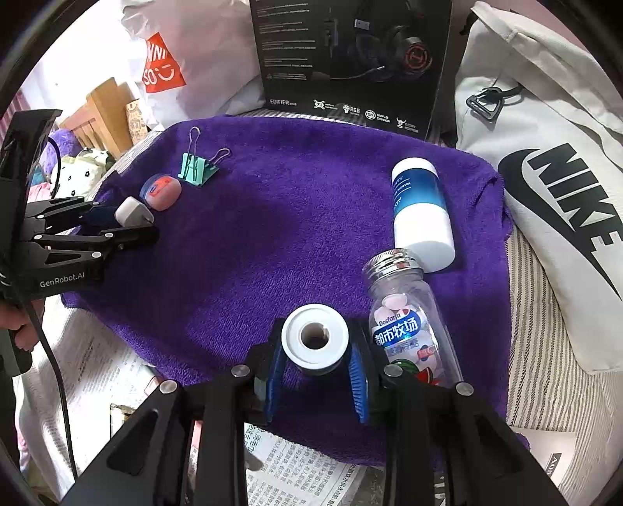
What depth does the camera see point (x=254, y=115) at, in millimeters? 269 millimeters
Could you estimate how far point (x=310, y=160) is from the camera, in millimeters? 194 millimeters
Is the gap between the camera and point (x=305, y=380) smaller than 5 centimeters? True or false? false
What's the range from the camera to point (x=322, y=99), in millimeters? 229 millimeters
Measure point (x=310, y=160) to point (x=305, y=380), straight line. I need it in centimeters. 17.1 centimeters
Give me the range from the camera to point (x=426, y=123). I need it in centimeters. 19.9 centimeters
